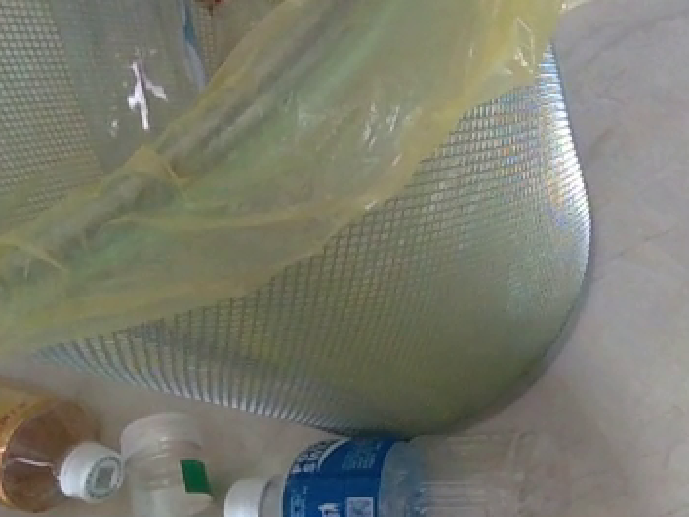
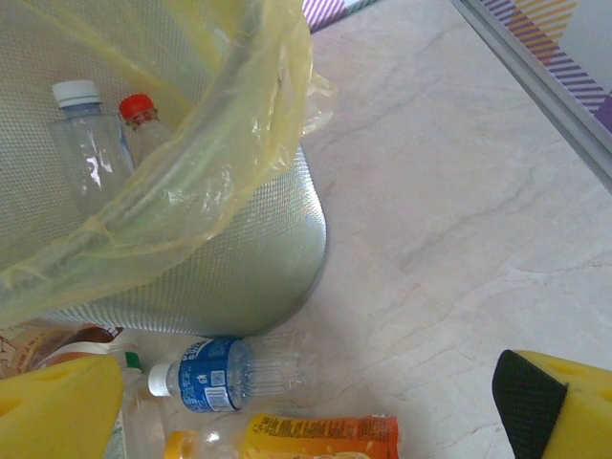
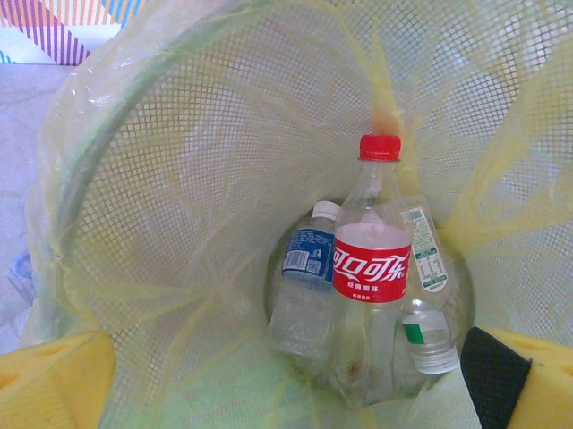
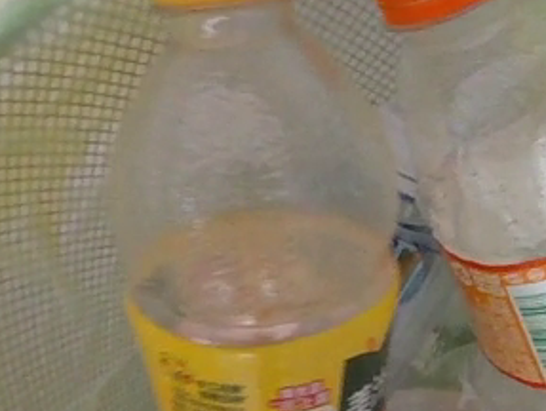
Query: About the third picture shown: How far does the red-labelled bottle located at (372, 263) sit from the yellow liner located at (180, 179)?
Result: 15.1 centimetres.
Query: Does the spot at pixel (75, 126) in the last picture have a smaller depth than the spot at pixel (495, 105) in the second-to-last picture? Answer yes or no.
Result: Yes.
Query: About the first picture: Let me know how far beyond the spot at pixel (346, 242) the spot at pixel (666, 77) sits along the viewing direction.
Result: 21.4 centimetres.
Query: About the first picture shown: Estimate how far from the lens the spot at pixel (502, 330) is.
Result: 30.0 centimetres.
